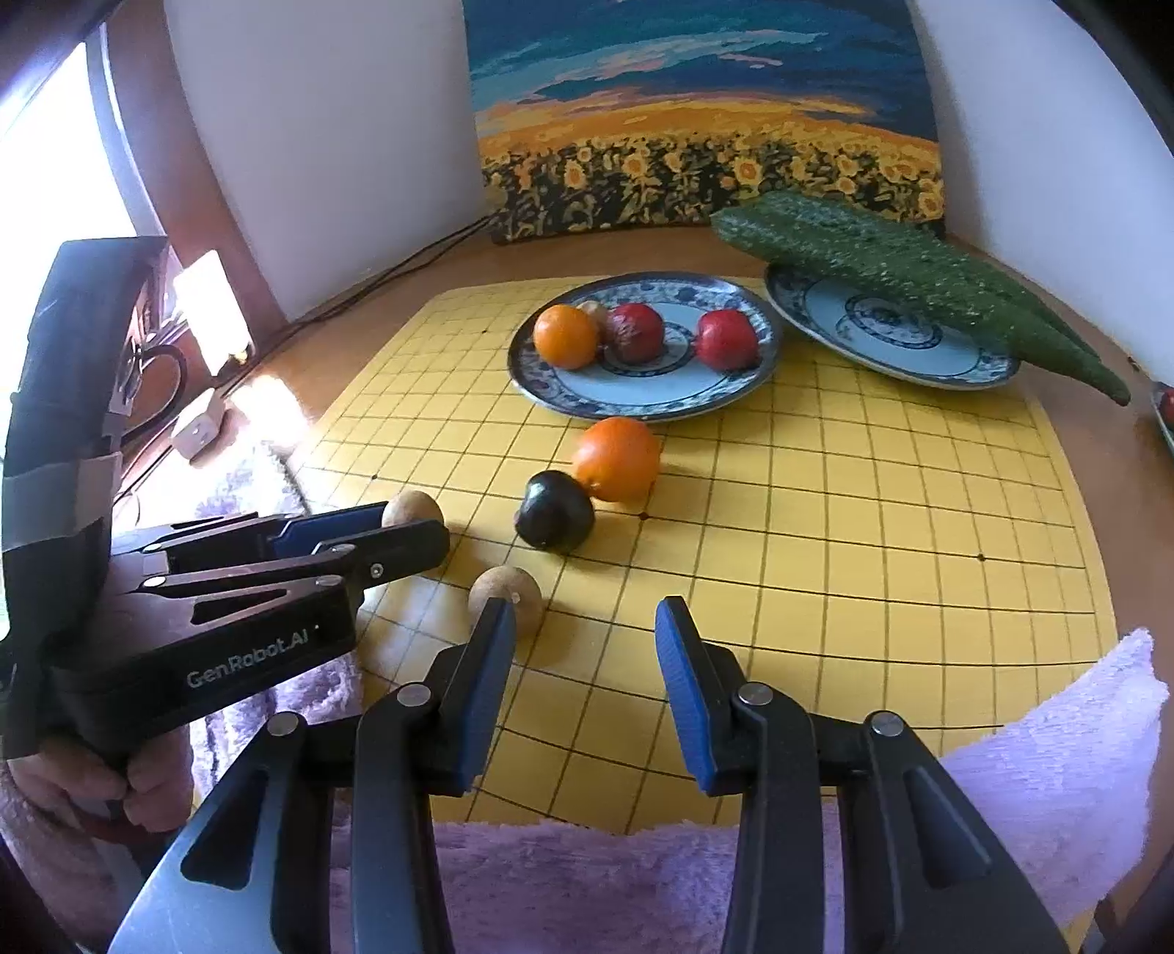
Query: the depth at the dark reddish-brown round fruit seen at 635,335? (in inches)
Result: approx. 8.1 in
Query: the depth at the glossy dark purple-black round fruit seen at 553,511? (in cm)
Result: approx. 14.9 cm
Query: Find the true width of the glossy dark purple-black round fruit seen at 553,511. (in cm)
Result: approx. 2.6 cm
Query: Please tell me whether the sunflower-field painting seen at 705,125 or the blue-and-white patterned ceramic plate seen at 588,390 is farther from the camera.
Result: the sunflower-field painting
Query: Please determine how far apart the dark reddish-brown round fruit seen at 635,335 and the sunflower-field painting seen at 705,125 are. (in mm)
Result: approx. 303 mm
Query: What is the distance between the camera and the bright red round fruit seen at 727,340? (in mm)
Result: approx. 188 mm
